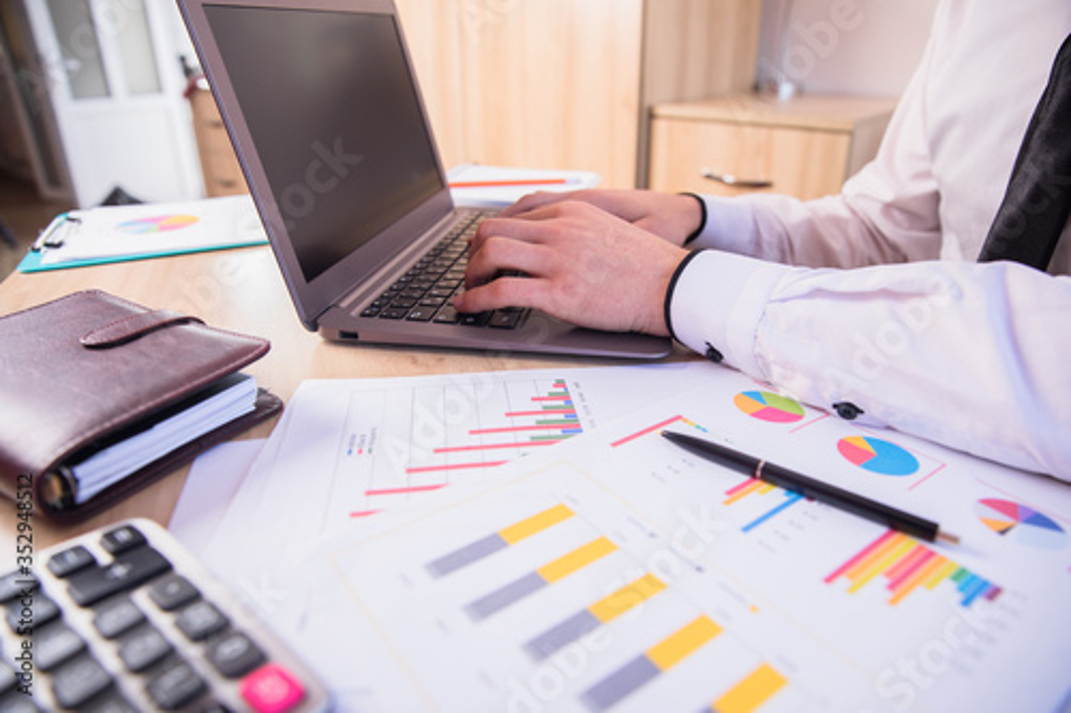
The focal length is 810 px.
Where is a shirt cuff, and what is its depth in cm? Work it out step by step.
Location: (722, 305)
Edge pixels: (722, 253), (727, 362)
Size in pixels = √((727 − 722)² + (362 − 253)²) = 109 px
Real size ≈ 6.4 cm
Distance = focal length × real size ÷ size in pixels = 810 × 6.4 ÷ 109 = 47.6 cm
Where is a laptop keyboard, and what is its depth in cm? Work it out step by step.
Location: (440, 287)
Edge pixels: (360, 311), (523, 309)
Size in pixels = √((523 − 360)² + (311 − 309)²) = 163 px
Real size ≈ 11.2 cm
Distance = focal length × real size ÷ size in pixels = 810 × 11.2 ÷ 163 = 55.7 cm
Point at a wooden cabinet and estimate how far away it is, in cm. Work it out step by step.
Location: (765, 144)
Edge pixels: (652, 153), (883, 133)
Size in pixels = √((883 − 652)² + (153 − 133)²) = 232 px
Real size ≈ 37.5 cm
Distance = focal length × real size ÷ size in pixels = 810 × 37.5 ÷ 232 = 130.9 cm
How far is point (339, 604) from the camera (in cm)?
31.2
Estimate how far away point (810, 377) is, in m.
0.44
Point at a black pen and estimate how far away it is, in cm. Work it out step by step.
Location: (812, 489)
Edge pixels: (662, 433), (958, 542)
Size in pixels = √((958 − 662)² + (542 − 433)²) = 315 px
Real size ≈ 14.1 cm
Distance = focal length × real size ÷ size in pixels = 810 × 14.1 ÷ 315 = 36.3 cm
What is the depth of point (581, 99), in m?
1.54
